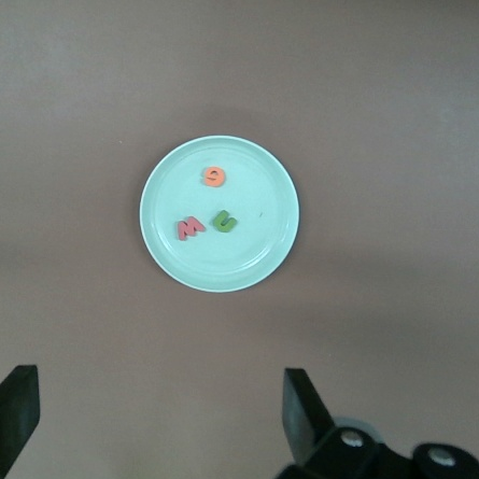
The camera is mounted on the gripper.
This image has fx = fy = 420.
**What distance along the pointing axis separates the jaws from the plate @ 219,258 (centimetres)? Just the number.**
38.9

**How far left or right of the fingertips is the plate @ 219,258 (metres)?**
right: 0.050

